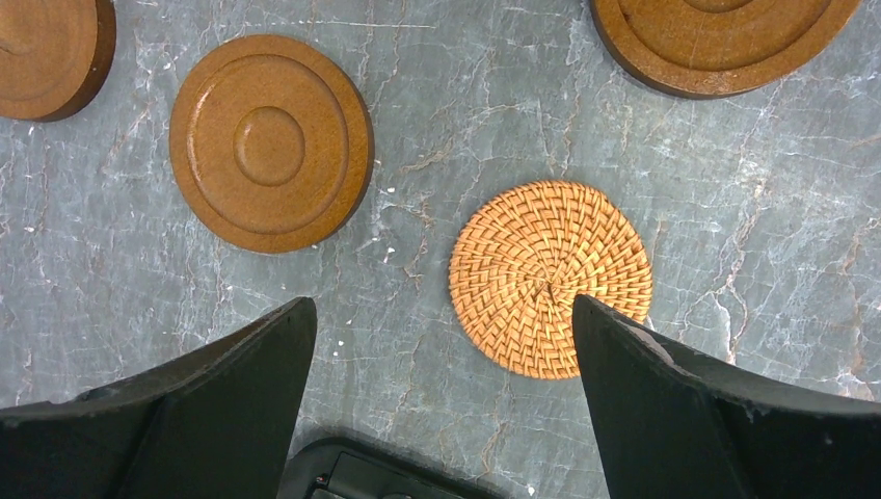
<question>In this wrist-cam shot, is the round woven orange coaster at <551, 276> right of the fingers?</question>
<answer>yep</answer>
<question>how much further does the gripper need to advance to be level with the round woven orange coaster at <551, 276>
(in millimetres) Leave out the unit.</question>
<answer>50</answer>
